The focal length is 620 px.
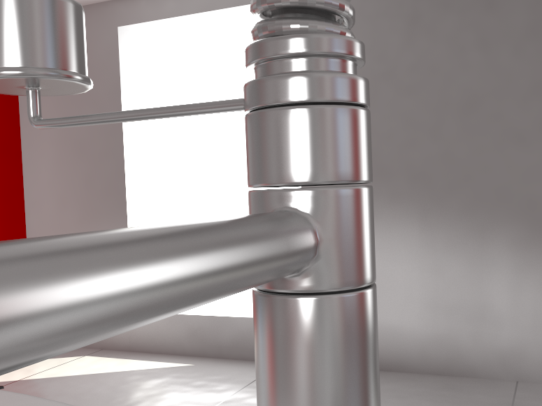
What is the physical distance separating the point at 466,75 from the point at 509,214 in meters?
0.84

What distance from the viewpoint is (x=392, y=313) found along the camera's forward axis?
3802 mm

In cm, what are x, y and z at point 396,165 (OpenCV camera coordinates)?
(77, -23, 376)

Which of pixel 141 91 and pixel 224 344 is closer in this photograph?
pixel 224 344

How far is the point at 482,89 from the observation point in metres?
3.53

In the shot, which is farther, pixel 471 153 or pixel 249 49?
pixel 471 153

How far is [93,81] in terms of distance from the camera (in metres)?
4.73

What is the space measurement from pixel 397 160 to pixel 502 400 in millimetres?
1488

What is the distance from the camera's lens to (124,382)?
3.89 metres

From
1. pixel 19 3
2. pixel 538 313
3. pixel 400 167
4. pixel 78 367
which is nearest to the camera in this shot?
pixel 19 3

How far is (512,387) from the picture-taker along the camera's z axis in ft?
11.1

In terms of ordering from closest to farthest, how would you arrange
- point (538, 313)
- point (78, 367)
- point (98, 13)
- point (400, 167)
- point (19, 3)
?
point (19, 3), point (538, 313), point (400, 167), point (78, 367), point (98, 13)

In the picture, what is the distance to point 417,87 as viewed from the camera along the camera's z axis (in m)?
3.70

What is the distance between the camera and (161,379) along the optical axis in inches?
154

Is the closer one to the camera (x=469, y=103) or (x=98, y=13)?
(x=469, y=103)

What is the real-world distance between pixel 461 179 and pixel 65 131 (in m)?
3.01

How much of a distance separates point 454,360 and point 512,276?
2.04 ft

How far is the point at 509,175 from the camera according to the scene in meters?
3.48

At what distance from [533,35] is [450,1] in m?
0.52

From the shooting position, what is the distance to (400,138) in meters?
3.75

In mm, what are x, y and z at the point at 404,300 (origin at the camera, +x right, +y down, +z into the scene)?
(822, 602, 3767)

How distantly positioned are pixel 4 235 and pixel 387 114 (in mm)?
3078

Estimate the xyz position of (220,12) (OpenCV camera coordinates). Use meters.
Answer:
(-0.34, -1.31, 4.32)
